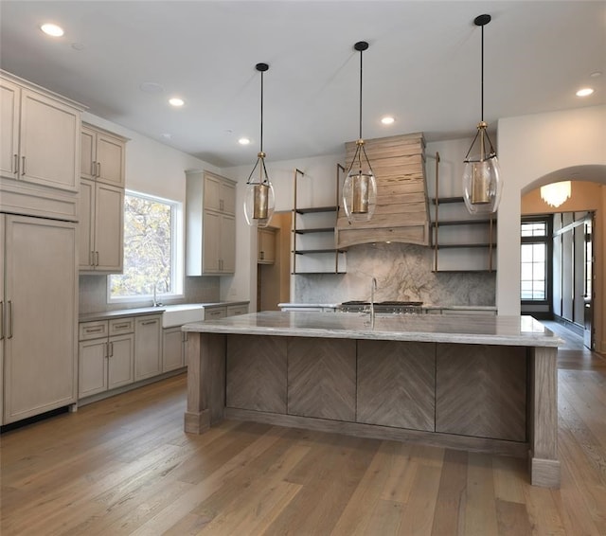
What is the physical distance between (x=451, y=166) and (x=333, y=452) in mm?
4254

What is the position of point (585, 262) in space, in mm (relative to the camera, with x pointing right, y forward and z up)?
(5093, 7773, 94)

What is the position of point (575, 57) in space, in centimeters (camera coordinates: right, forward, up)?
(227, 360, 176)

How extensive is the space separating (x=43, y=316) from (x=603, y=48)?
5.01 meters

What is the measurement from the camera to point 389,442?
3068mm

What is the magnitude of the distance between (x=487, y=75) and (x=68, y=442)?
15.0 ft

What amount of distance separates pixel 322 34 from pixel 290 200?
3546mm

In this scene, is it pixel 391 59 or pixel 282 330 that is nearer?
pixel 282 330

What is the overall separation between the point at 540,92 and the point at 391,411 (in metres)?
3.47

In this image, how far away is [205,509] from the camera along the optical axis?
2.19 meters

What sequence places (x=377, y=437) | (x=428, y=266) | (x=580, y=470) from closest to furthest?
(x=580, y=470) < (x=377, y=437) < (x=428, y=266)

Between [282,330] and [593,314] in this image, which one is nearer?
[282,330]

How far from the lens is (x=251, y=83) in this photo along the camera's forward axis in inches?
161

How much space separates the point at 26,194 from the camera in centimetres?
338

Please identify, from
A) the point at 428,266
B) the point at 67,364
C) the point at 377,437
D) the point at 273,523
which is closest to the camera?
the point at 273,523

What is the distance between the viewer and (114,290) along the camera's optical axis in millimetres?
5023

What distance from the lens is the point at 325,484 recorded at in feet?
8.09

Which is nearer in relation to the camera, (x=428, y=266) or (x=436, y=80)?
(x=436, y=80)

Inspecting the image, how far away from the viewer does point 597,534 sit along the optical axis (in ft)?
6.53

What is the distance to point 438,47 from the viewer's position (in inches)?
136

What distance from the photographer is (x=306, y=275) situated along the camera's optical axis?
6.56 m

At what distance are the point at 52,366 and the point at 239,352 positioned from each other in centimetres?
157

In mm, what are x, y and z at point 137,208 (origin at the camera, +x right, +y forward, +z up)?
(-2076, 5422, 744)
